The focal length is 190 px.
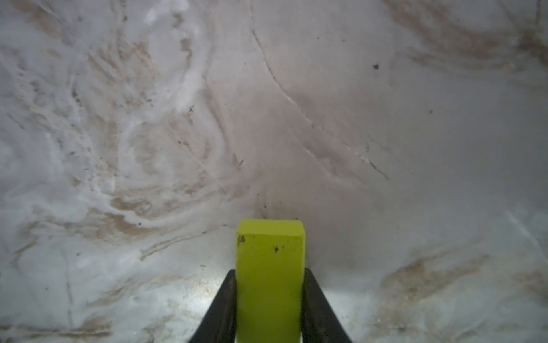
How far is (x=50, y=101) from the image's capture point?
0.347 ft

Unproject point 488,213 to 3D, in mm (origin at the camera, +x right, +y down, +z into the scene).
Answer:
(112, 21, 98)

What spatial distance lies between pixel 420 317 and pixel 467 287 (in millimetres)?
29

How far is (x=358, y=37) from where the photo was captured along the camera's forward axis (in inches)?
3.78

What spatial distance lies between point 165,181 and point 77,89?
67 mm

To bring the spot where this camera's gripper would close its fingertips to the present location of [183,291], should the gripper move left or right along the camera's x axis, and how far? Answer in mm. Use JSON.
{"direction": "left", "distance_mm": 50}

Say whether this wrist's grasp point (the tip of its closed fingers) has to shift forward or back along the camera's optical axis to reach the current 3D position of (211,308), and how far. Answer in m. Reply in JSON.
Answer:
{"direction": "back", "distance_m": 0.026}

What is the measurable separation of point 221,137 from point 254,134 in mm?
17

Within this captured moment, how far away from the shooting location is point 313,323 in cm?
6.7

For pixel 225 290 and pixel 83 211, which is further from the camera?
pixel 83 211

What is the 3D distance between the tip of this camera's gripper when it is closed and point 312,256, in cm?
2.5

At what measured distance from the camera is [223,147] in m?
0.103

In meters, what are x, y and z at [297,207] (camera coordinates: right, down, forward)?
(0.015, 0.018, 0.103)

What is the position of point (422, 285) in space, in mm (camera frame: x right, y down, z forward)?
(81, 57, 102)

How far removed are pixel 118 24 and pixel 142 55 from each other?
0.019m

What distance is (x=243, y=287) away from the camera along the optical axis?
0.081 meters

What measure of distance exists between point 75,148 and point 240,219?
0.099 metres

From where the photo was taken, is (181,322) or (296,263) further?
(181,322)

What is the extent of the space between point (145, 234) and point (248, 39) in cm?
11.3

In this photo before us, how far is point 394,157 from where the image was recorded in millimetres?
99

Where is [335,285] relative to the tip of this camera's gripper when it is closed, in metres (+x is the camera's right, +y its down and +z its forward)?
(0.035, 0.007, 0.008)

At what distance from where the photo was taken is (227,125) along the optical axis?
102mm

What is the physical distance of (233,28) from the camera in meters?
0.098

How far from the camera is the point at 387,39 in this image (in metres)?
0.095
